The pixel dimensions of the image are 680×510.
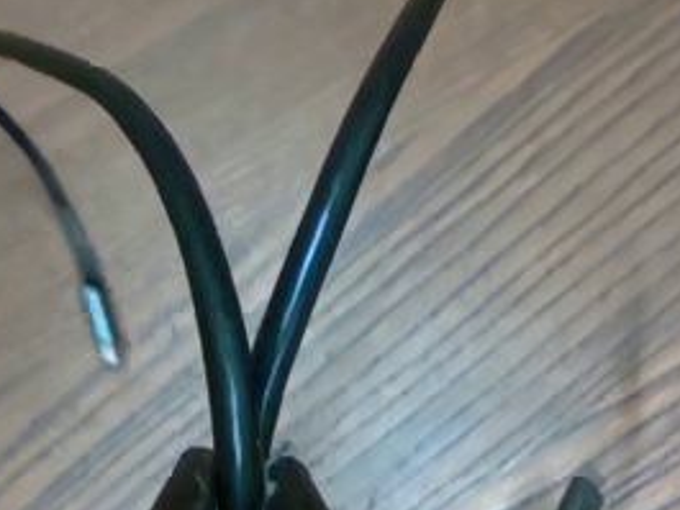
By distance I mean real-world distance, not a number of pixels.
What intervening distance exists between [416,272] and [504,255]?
33 mm

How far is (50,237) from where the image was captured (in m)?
0.310

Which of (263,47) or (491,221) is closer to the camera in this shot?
(491,221)

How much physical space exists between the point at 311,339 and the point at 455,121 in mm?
105

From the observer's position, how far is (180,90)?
0.334m

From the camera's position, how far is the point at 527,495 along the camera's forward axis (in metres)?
0.287

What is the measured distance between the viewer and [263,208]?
12.50 inches

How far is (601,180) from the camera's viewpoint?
12.88 inches

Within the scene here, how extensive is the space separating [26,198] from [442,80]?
0.172 m

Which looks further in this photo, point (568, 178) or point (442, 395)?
point (568, 178)

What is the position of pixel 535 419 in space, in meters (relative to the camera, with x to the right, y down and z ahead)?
(0.065, 0.055, 0.296)

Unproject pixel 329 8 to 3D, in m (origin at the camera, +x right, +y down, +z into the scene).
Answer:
(-0.005, -0.105, 0.350)

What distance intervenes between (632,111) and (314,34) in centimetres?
13.0

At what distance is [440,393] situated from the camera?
297 mm

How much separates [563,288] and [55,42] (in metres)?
0.226

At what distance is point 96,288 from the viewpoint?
0.304m

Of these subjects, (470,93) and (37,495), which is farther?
(470,93)

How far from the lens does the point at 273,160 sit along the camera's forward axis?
12.79 inches

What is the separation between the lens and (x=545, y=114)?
336 mm

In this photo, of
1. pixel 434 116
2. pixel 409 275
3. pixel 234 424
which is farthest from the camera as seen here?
pixel 434 116

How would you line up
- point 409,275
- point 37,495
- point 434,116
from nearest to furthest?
point 37,495 → point 409,275 → point 434,116

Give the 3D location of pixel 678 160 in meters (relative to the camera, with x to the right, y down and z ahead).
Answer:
(0.129, -0.037, 0.331)
